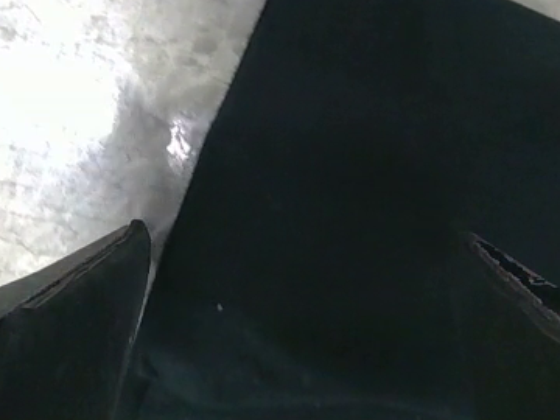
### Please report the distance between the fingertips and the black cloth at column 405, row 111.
That's about 0.041 m.

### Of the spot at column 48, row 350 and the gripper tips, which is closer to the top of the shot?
The gripper tips are closer to the top edge than the spot at column 48, row 350.

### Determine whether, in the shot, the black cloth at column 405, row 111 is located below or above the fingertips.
In the shot, the black cloth at column 405, row 111 is above the fingertips.

